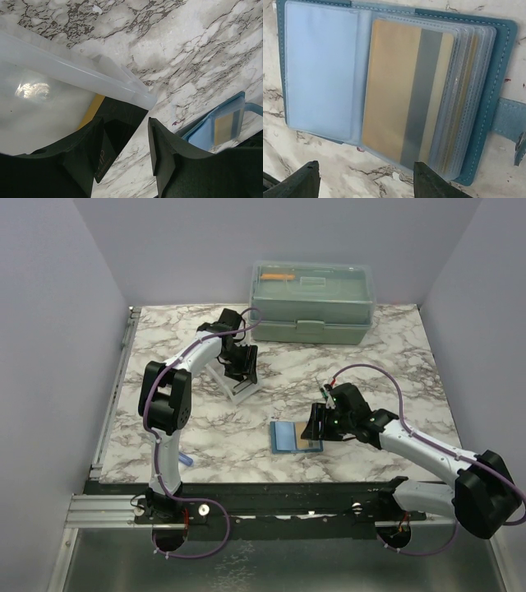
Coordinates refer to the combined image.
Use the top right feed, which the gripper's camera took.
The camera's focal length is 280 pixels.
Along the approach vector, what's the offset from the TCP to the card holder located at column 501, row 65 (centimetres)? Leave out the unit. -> 4.2
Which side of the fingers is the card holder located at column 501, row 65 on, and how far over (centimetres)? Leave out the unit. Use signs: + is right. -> +7.3
